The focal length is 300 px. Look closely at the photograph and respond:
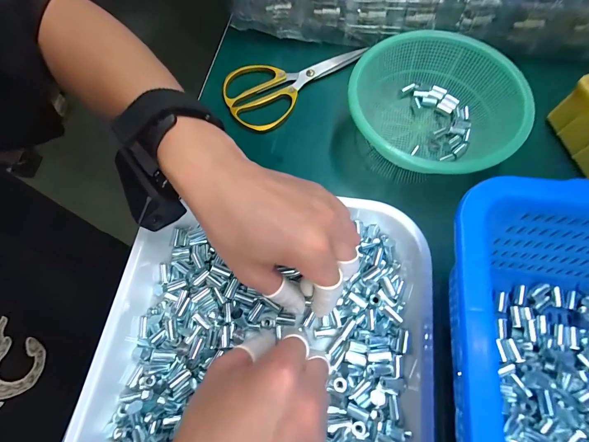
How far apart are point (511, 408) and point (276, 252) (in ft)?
0.66

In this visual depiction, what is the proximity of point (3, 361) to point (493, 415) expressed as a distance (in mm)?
333

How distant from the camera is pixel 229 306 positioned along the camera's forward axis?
254 mm

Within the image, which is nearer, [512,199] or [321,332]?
[512,199]

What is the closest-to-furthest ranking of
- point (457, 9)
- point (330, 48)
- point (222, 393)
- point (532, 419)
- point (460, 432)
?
point (222, 393)
point (532, 419)
point (460, 432)
point (457, 9)
point (330, 48)

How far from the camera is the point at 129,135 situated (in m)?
0.19

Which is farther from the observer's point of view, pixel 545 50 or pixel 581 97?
pixel 545 50

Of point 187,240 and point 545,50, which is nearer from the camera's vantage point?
point 187,240

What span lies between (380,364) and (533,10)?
15.59 inches

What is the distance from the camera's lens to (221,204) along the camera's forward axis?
0.577 feet

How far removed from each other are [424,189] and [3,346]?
14.48 inches

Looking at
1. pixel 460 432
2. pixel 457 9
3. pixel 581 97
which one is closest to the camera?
pixel 460 432

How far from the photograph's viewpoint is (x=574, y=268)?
24.0cm

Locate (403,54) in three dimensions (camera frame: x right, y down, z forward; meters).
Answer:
(0.119, -0.182, 0.325)

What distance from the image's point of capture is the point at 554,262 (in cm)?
23.9

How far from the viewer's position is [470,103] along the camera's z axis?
326mm

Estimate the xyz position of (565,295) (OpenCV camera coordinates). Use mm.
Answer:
(233, 64, 256)

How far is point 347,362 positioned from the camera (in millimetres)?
234

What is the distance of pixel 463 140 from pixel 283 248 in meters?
0.25

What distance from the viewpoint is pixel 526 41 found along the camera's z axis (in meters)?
0.34

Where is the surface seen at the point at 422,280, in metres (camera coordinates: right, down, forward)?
(0.111, 0.052, 0.258)

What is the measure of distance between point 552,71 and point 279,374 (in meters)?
0.46

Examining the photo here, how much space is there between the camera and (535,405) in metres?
0.20
